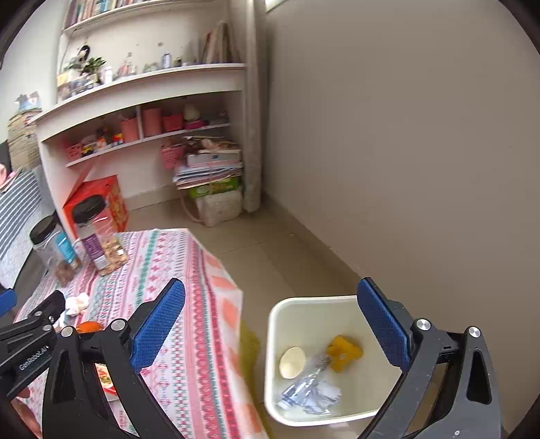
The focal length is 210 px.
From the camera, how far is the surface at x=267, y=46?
Close to 739 millimeters.

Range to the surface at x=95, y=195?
I'd estimate 363 millimeters.

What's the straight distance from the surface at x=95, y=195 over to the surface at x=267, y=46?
Best guess: 921 millimeters.

